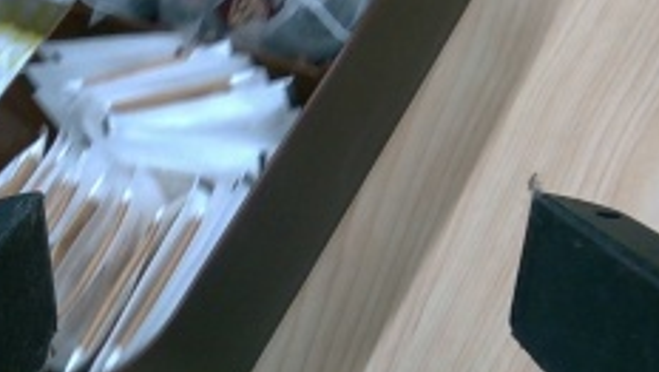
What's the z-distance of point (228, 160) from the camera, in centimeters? 19.4
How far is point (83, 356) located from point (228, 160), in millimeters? 74
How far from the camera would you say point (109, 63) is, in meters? 0.220
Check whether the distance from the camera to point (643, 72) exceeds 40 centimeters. no
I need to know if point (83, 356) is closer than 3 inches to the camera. no
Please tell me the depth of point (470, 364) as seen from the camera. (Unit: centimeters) 19.4
